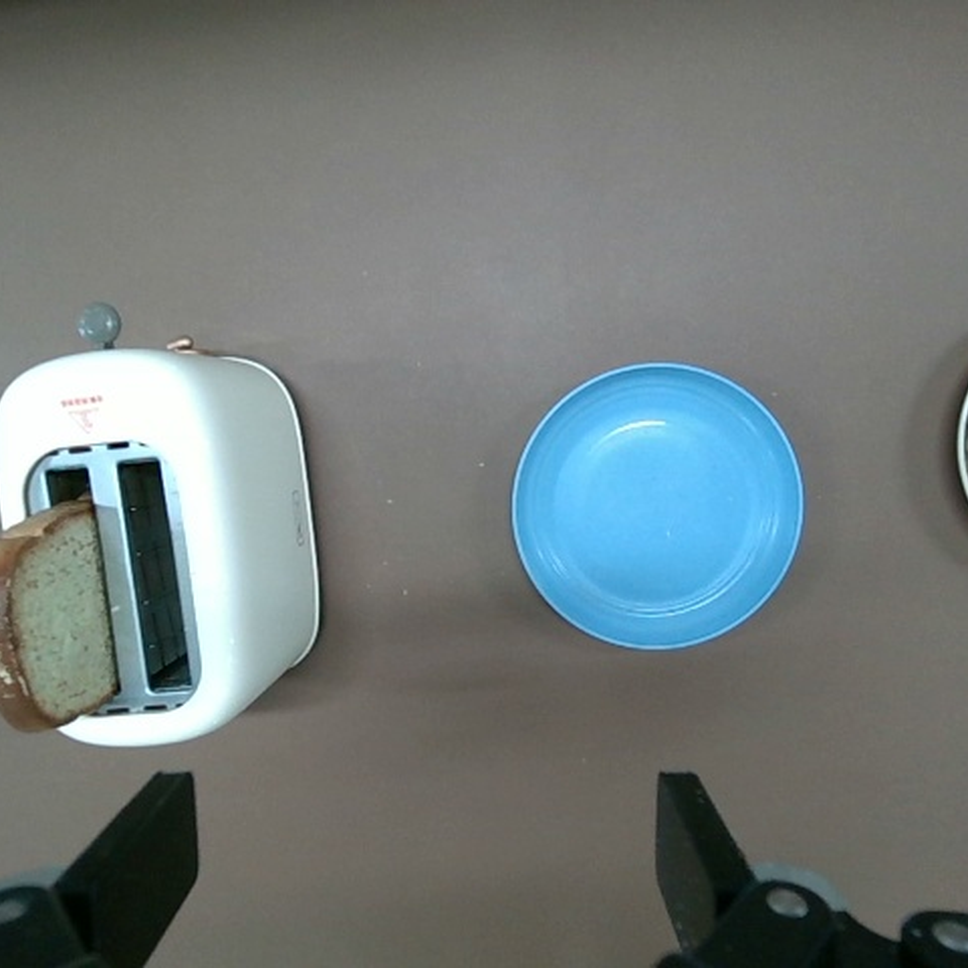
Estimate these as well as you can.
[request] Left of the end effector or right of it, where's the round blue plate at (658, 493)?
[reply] Right
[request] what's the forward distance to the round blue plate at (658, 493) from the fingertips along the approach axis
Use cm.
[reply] 39.0 centimetres
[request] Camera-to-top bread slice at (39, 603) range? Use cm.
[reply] 37.2 centimetres
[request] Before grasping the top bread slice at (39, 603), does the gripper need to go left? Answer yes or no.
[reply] Yes
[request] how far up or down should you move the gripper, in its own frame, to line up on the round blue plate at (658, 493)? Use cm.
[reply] 2.8 centimetres up
